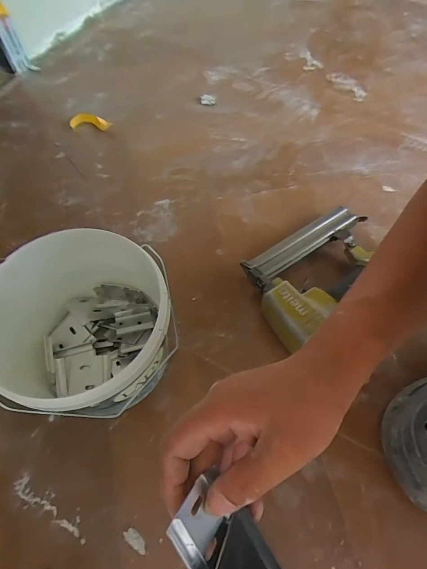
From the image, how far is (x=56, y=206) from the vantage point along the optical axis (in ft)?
2.002

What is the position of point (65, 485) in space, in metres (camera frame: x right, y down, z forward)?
(-0.174, 0.236, 0.409)

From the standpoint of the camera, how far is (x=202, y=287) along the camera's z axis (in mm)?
535

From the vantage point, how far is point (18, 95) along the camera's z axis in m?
0.739

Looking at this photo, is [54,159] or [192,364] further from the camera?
[54,159]

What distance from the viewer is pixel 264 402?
21.7 centimetres

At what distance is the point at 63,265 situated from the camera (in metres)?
0.420

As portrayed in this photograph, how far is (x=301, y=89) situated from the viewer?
0.780 meters

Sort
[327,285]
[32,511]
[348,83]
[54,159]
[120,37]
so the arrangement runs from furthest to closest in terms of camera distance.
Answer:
1. [120,37]
2. [348,83]
3. [54,159]
4. [327,285]
5. [32,511]

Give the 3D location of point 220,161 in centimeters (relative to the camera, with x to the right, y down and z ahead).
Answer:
(1.3, -23.6, 66.7)

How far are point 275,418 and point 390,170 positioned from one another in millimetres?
605

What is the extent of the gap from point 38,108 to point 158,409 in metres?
0.668

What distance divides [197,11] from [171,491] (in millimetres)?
1127

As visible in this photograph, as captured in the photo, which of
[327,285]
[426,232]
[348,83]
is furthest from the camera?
[348,83]

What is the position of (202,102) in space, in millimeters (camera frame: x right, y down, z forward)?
(-24, -392, 747)

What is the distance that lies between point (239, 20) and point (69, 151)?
60.0 centimetres

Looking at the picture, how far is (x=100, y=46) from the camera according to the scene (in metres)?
0.845

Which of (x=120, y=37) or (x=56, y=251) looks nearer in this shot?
(x=56, y=251)

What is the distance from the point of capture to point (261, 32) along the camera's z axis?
0.869m

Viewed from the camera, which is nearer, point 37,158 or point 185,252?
point 185,252

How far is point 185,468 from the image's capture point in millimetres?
222

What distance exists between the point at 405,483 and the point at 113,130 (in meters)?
0.743

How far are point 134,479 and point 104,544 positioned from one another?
67 mm
